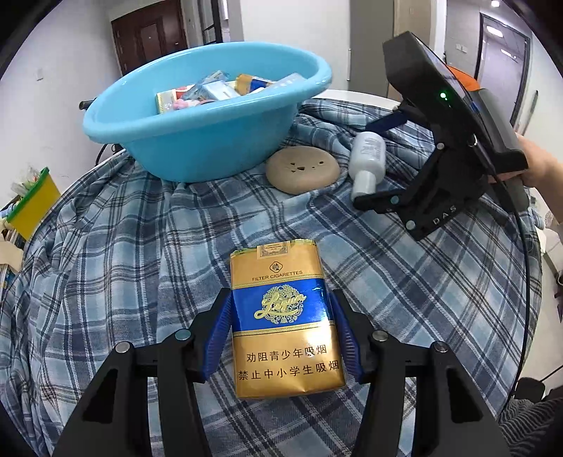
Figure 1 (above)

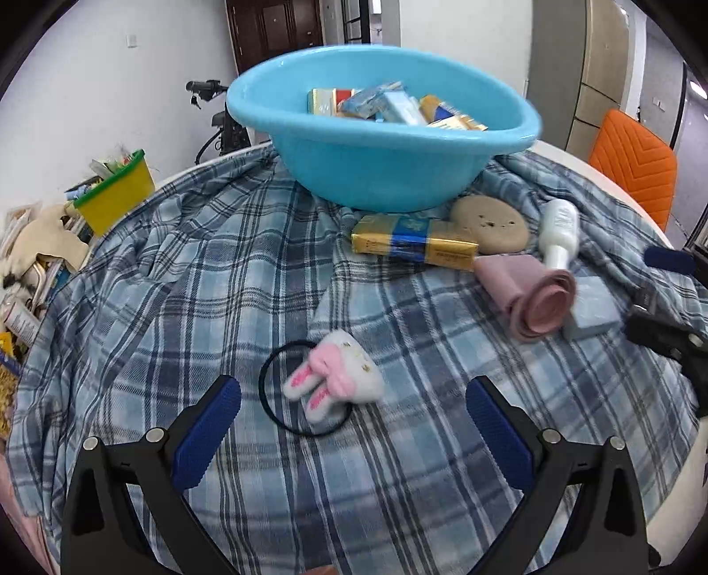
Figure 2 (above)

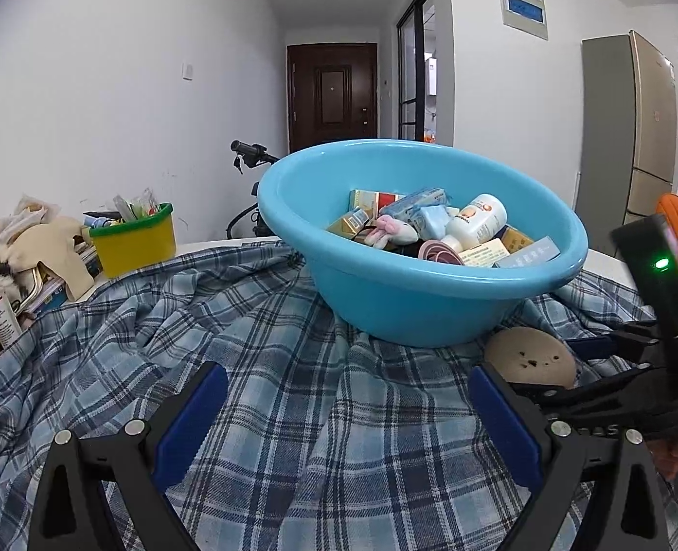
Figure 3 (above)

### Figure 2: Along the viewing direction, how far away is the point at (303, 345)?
Estimated at 172 millimetres.

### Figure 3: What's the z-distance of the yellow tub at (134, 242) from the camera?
359 millimetres, roughly.

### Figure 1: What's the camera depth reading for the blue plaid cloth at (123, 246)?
It's roughly 167 millimetres from the lens.

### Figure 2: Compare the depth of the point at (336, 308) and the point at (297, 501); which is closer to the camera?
The point at (297, 501) sits closer.

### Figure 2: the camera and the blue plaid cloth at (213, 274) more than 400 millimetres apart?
No

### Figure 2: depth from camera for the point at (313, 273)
Somewhere near 211 millimetres.

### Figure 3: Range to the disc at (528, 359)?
187 millimetres.

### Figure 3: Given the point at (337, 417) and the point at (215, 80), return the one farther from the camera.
The point at (215, 80), I'd say.

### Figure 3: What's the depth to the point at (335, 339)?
Approximately 259 millimetres.

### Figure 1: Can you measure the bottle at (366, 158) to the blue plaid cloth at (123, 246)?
About 250 millimetres.

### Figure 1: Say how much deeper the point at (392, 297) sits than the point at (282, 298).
36 millimetres, approximately.

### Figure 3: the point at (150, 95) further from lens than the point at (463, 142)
No

